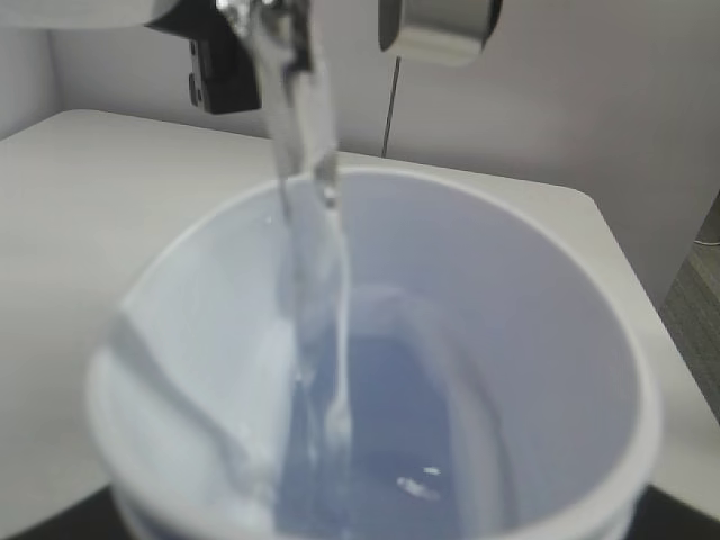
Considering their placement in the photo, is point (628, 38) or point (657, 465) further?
point (628, 38)

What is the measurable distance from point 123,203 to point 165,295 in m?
0.418

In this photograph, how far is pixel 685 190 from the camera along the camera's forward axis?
0.637 meters

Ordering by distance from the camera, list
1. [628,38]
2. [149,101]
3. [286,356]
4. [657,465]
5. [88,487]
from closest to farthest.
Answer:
1. [286,356]
2. [88,487]
3. [657,465]
4. [628,38]
5. [149,101]

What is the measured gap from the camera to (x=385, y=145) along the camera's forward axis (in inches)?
24.96

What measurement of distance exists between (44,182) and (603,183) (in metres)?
0.573

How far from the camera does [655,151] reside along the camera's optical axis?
24.24 inches

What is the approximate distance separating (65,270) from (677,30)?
58.7cm

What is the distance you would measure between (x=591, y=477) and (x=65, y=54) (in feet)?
2.234

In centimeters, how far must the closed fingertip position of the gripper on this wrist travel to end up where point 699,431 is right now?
30.4

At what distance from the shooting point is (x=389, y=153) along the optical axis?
0.637 meters

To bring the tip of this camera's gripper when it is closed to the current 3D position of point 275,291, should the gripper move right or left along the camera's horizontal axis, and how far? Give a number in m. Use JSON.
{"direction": "left", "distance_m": 0.020}

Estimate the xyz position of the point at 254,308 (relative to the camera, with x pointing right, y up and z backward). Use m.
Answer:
(-0.021, -0.011, -0.111)

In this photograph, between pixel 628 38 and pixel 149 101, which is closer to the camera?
pixel 628 38

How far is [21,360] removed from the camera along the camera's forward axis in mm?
305

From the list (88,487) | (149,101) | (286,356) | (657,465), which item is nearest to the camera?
(286,356)

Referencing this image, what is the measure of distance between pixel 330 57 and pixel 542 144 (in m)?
0.252

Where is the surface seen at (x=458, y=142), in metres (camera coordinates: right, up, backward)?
(0.110, 0.124, -0.625)

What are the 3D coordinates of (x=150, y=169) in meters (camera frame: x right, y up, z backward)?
(-0.201, 0.079, -0.532)

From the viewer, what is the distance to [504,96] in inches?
23.39

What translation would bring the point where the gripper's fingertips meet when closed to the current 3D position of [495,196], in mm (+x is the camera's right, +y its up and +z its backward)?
(143, 92, -474)

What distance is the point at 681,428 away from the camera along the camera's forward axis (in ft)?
1.103

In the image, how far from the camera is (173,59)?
600mm

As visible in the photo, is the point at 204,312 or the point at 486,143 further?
the point at 486,143

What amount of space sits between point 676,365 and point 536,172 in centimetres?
30.3

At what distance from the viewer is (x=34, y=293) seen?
0.356 m

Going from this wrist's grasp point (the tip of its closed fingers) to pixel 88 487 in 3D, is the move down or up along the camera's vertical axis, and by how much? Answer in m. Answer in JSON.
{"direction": "down", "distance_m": 0.072}
